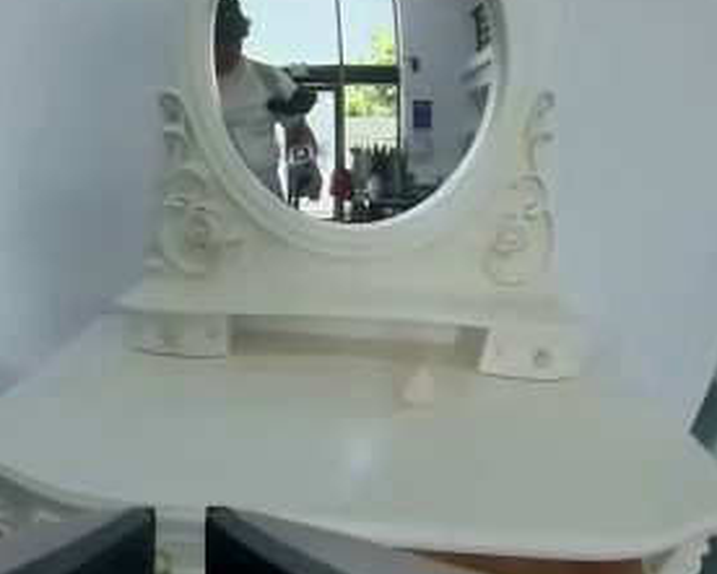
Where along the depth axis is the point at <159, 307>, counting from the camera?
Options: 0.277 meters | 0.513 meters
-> 0.513 meters
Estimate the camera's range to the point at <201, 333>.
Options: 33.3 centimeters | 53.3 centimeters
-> 53.3 centimeters
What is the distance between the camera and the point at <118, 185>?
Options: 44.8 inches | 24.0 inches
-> 24.0 inches
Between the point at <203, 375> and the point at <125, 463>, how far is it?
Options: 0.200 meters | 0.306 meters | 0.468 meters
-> 0.200 meters
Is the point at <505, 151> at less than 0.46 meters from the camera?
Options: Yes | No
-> No
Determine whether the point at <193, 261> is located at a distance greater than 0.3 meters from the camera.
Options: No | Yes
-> Yes
